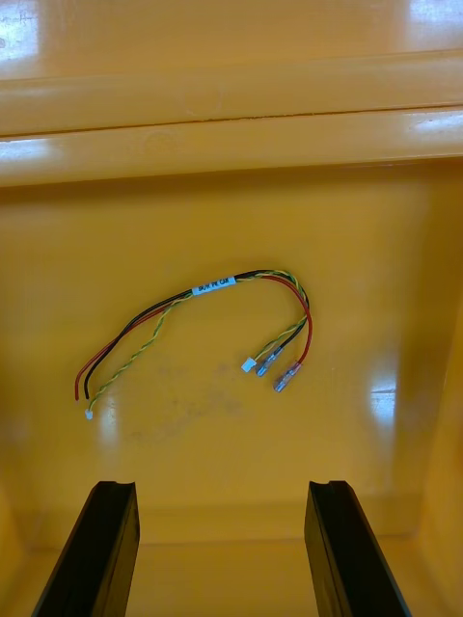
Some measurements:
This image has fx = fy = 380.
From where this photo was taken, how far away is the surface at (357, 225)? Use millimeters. It's about 196 millimeters away.
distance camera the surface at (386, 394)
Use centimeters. About 23.7 centimeters.
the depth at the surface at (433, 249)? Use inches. I'd estimate 7.9 inches.
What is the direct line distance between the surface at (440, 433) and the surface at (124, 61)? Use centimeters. Roughly 27.9 centimeters.
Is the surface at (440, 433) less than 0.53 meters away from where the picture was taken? yep
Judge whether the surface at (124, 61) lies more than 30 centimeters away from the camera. nope
